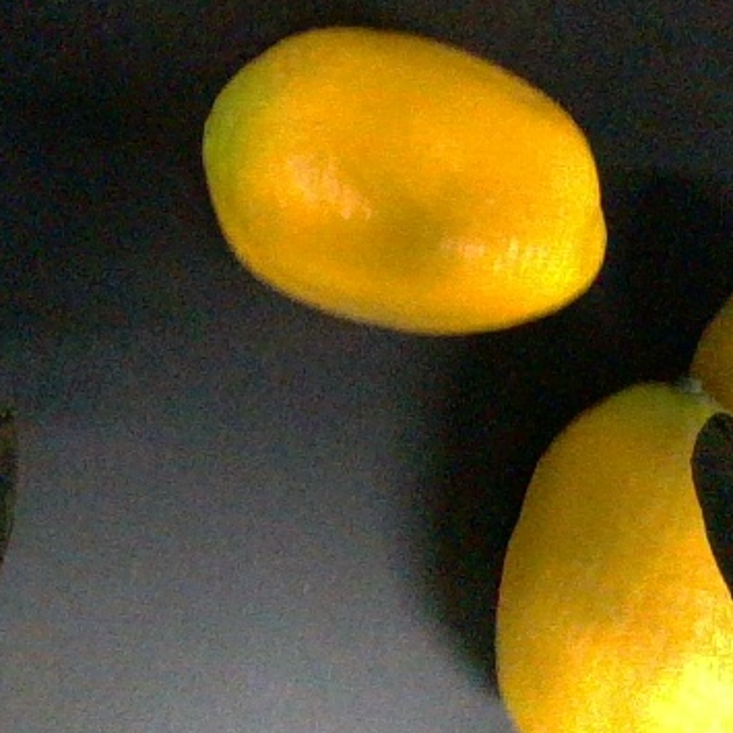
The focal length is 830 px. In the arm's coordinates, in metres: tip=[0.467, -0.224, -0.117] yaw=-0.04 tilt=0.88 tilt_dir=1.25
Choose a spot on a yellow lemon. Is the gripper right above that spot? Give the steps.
Yellow lemon: at (405, 178)
Spot straight below the gripper: (206, 467)
Offset right in the image ≈ 0.019 m
Offset up in the image ≈ 0.046 m
Image right, in the arm's axes = (cos(yaw), sin(yaw)) = (cos(-0.04), sin(-0.04)) = (0.999, -0.040)
Image up, in the arm's axes = (-sin(yaw), cos(yaw)) = (0.040, 0.999)
Move = offset right · image right + offset up · image up = 0.019 · (0.999, -0.040) + 0.046 · (0.040, 0.999) = (0.021, 0.045) m
Goal = tip + move = (0.467, -0.224) + (0.021, 0.045) = (0.488, -0.179) m
Length of the move = √(0.021² + 0.045²) = 0.050 m
Lined up (within 0.02 m)? 0.050 ≥ 0.02, so no
